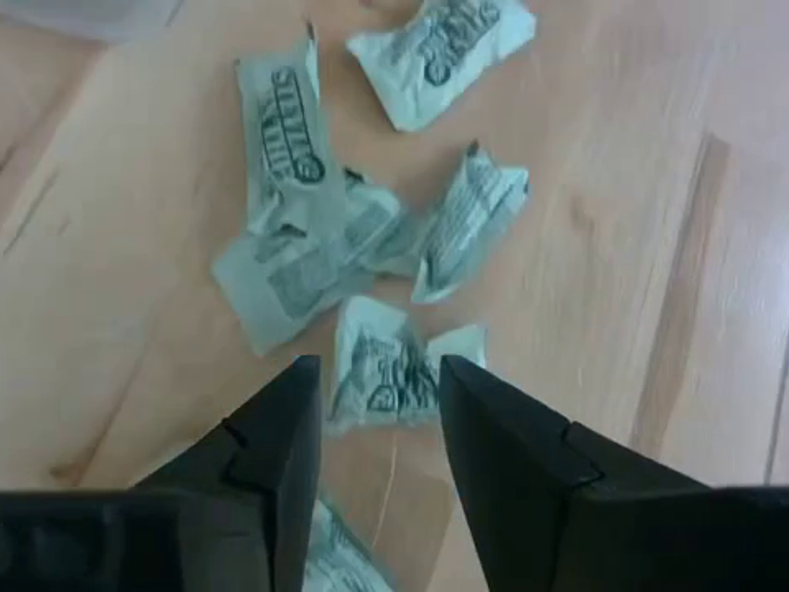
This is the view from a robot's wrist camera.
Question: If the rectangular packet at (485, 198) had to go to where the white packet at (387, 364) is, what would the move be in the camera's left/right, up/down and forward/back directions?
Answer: 1.1 inches left / 1.7 inches down / 0.7 inches back

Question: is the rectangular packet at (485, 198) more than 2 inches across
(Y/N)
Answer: N

